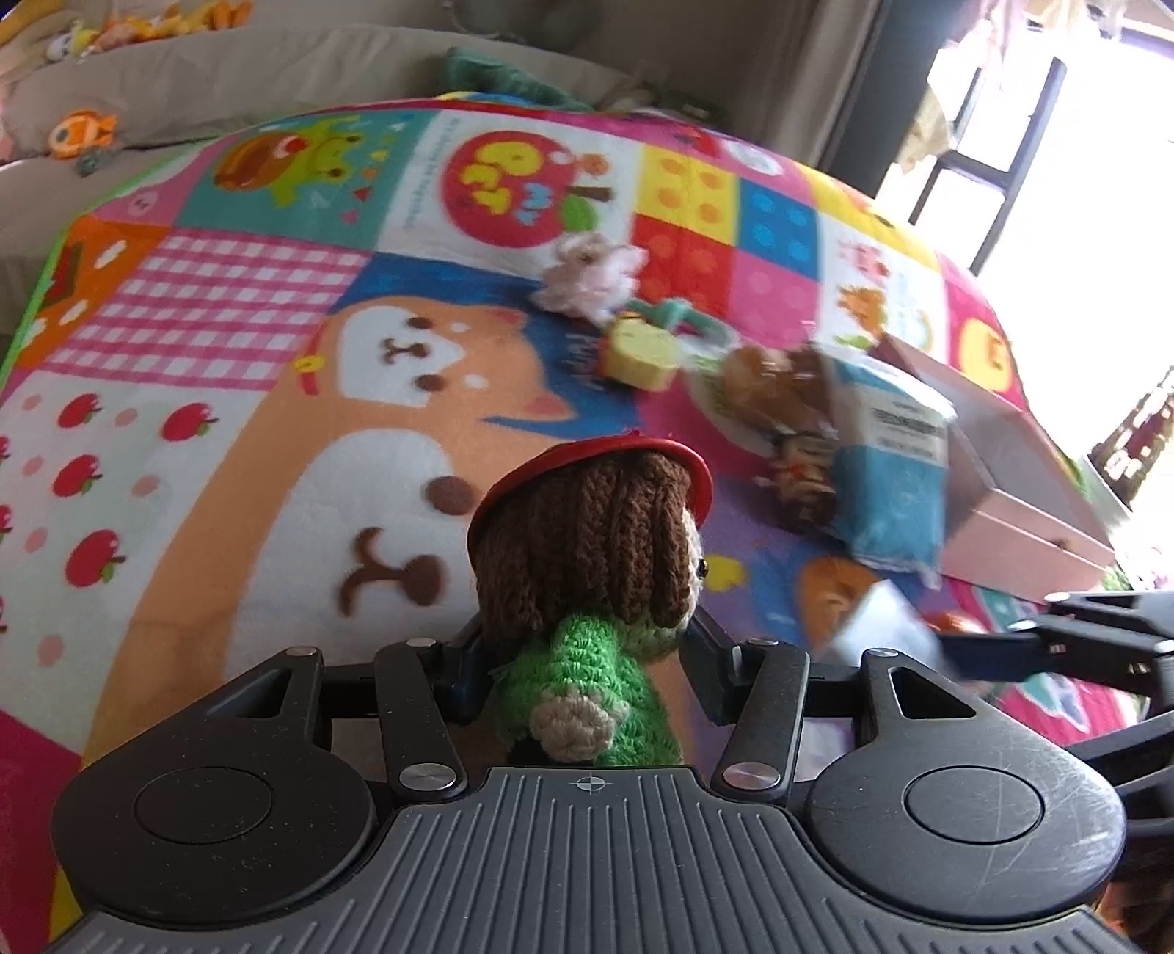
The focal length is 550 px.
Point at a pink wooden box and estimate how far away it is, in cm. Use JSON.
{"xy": [1025, 534], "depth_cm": 25.4}
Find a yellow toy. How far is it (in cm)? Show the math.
Pixel: (637, 352)
Edges: (604, 338), (676, 371)
Apparent span = sqrt((676 - 604)^2 + (371 - 338)^2) = 79 px
Physical span ≈ 4.4 cm
Depth = focal length * physical span / apparent span = 550 * 4.4 / 79 = 30.6 cm
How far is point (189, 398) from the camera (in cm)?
22.3
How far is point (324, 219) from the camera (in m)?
0.360
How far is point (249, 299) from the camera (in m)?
0.302
